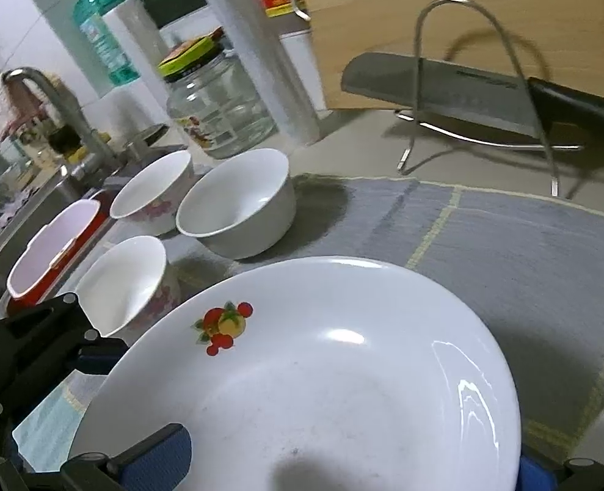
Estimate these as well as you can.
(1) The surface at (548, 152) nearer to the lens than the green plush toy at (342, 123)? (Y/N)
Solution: I don't see the green plush toy anywhere in the frame.
